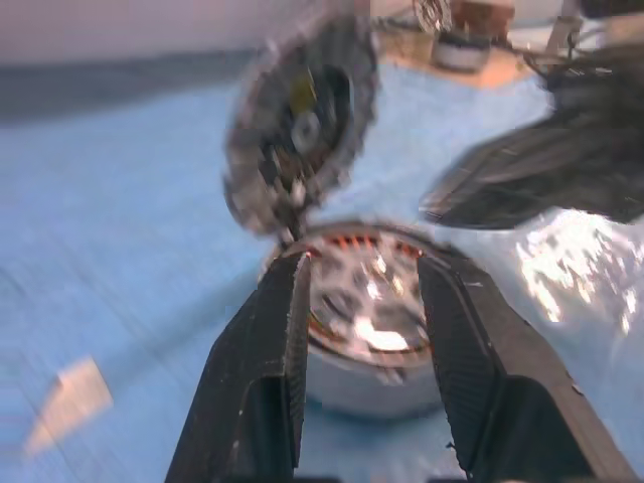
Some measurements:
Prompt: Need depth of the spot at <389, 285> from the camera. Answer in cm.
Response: about 15.8 centimeters

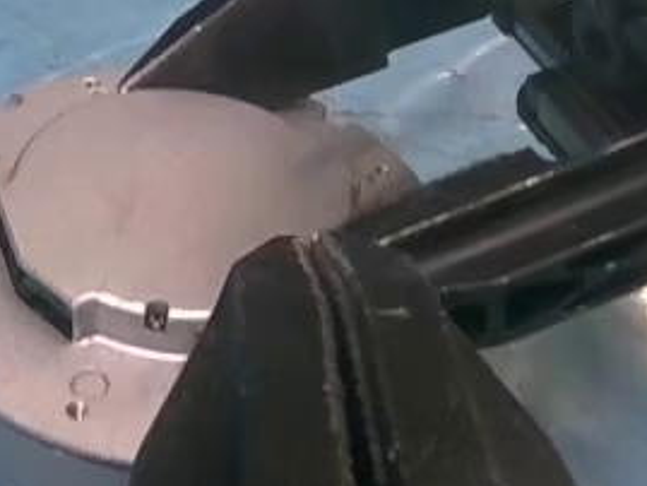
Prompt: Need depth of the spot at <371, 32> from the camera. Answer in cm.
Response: about 17.3 centimeters

